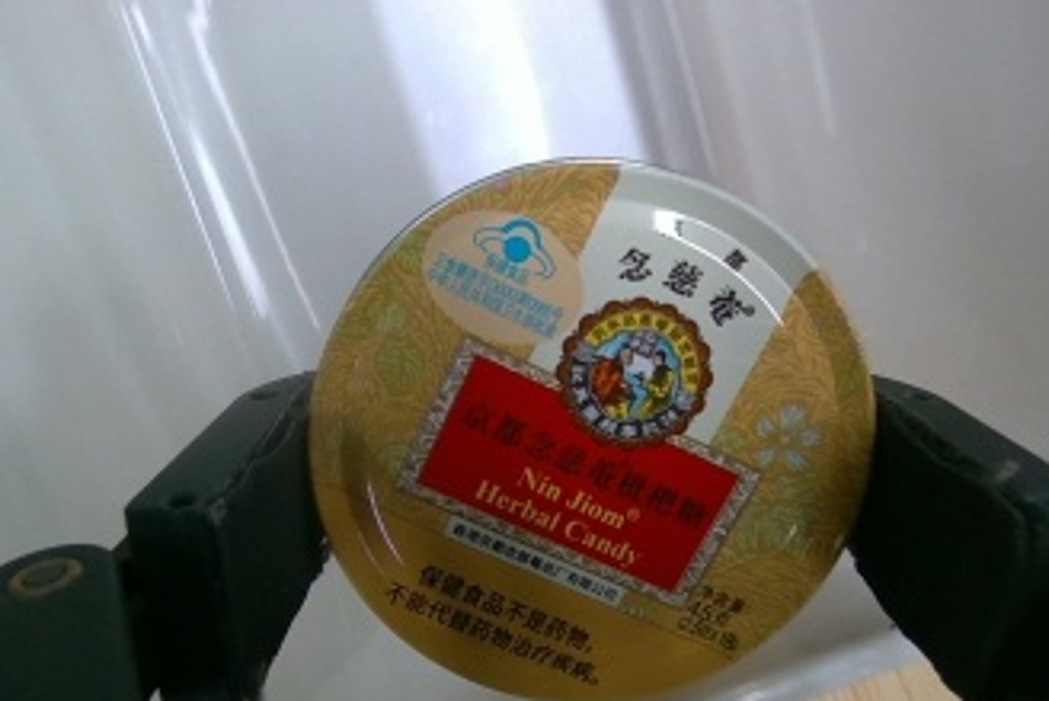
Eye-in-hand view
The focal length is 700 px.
What's the grasp width for the Nin Jiom candy tin? [millimetres] Answer in JSON.
Answer:
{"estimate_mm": 60}
Tell me the distance from the viewpoint to the Nin Jiom candy tin. [millimetres] Answer in JSON.
Answer:
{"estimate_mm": 72}
